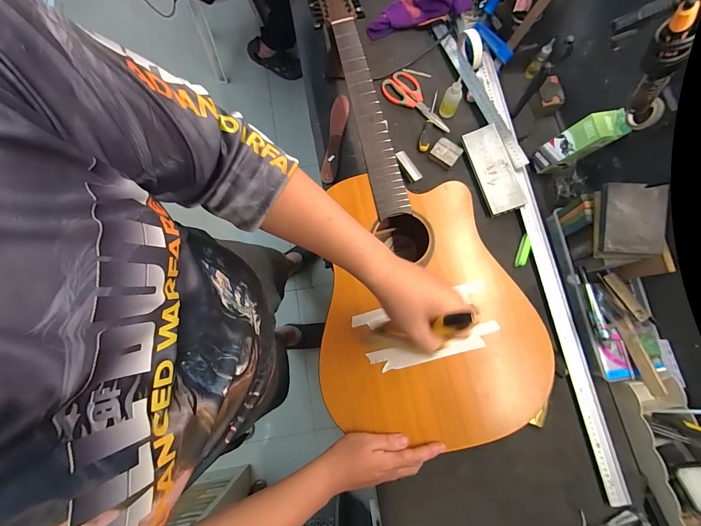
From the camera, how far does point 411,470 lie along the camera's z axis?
19.77 inches

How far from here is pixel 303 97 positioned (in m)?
1.711

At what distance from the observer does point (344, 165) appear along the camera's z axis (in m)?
0.759

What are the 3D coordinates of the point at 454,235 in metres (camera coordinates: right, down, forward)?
(0.189, -0.050, 0.577)

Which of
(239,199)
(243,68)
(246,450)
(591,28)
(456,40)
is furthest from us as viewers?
(243,68)

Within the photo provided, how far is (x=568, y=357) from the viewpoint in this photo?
0.627 meters

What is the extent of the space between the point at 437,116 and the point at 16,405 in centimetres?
83.3

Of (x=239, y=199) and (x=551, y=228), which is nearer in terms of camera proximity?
(x=239, y=199)

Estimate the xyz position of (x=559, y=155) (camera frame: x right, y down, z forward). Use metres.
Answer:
(0.441, -0.226, 0.669)

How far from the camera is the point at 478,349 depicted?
0.532 m

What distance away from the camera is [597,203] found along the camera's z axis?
56.9cm

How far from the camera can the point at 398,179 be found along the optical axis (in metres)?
0.600

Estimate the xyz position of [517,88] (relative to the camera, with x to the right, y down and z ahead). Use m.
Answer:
(0.427, -0.445, 0.809)

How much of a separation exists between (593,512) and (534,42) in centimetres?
99.5

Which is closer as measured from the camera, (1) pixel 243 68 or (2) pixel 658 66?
(2) pixel 658 66

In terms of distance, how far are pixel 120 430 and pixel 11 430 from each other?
0.067 meters

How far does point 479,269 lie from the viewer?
0.560 meters

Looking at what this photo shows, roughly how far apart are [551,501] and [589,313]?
1.159ft

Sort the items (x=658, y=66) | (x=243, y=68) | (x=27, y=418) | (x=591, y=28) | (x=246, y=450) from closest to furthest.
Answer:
(x=27, y=418)
(x=658, y=66)
(x=591, y=28)
(x=246, y=450)
(x=243, y=68)

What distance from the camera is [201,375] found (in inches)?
11.55

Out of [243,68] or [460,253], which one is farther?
[243,68]

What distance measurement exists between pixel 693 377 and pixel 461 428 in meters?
0.439

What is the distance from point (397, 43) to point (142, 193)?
2.741 feet
